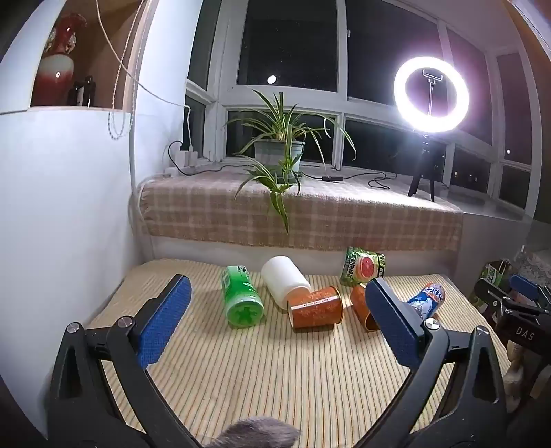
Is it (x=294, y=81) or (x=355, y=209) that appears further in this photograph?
(x=294, y=81)

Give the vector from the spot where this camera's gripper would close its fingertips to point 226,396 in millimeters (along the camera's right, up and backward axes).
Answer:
(-65, -197, -65)

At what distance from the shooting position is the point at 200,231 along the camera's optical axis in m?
0.49

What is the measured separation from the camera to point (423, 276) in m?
0.48

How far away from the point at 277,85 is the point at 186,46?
62.4cm

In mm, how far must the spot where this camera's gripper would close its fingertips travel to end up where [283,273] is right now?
260

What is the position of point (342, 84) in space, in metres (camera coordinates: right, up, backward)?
(0.379, 0.768, -1.000)

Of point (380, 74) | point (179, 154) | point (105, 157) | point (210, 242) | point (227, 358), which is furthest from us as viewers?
point (380, 74)

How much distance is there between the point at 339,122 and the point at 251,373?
47.75 inches

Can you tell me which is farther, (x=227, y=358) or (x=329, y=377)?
(x=227, y=358)

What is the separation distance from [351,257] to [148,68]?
710 millimetres

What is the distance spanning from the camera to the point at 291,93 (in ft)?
3.38

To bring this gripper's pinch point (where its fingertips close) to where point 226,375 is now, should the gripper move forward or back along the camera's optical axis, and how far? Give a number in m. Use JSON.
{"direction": "forward", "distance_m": 0.100}

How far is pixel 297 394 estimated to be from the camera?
20.7cm

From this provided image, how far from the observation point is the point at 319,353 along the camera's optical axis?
27.8cm

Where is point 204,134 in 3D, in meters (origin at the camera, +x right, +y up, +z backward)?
(-0.405, 0.473, -1.075)

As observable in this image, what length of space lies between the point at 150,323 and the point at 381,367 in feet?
1.10

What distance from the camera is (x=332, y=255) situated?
502mm

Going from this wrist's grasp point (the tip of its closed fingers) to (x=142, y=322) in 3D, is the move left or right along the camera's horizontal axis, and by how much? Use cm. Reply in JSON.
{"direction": "left", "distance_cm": 5.2}

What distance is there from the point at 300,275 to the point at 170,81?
0.69 metres

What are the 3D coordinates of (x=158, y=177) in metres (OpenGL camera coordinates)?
(-0.339, 0.116, -0.534)

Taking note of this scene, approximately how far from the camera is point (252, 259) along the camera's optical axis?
51.3 cm

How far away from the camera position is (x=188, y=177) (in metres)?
0.57

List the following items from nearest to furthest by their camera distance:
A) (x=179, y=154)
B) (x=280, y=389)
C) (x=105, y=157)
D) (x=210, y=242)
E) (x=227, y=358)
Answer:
(x=280, y=389)
(x=227, y=358)
(x=105, y=157)
(x=210, y=242)
(x=179, y=154)

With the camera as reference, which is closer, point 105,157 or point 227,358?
point 227,358

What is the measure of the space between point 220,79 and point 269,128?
0.77 m

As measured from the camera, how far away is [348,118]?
108.4cm
